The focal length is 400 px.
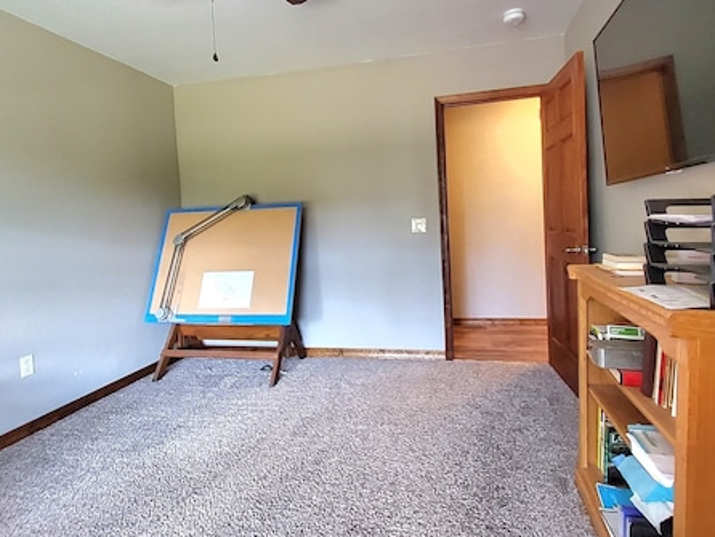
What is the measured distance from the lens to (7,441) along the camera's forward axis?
2.29 m

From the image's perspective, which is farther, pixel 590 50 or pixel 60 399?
pixel 60 399

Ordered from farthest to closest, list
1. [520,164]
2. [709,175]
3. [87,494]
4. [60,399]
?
[520,164]
[60,399]
[87,494]
[709,175]

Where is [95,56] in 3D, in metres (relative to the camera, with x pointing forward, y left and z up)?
(2.69, 1.81, 1.48)

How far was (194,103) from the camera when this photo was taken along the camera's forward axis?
343cm

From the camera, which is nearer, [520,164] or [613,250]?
[613,250]

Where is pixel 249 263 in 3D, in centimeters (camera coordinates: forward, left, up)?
(313, 83, 6)

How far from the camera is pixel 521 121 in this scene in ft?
12.7

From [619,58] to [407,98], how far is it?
173 centimetres

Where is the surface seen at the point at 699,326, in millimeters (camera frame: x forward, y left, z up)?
(860, -725, -116)

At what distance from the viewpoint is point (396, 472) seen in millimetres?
1861

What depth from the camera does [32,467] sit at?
2078mm

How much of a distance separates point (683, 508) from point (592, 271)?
79 centimetres

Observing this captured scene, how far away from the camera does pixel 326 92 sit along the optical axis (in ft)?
10.3

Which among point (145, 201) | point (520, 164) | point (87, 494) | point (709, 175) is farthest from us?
point (520, 164)

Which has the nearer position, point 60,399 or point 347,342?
point 60,399

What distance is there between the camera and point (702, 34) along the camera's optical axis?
1.00 metres

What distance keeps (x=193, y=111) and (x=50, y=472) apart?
2728mm

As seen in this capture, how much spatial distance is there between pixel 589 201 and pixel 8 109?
329cm

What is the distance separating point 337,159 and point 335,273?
0.93 m

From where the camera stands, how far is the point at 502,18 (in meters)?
2.39

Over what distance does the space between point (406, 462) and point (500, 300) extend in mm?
2682

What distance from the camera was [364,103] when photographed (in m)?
3.09
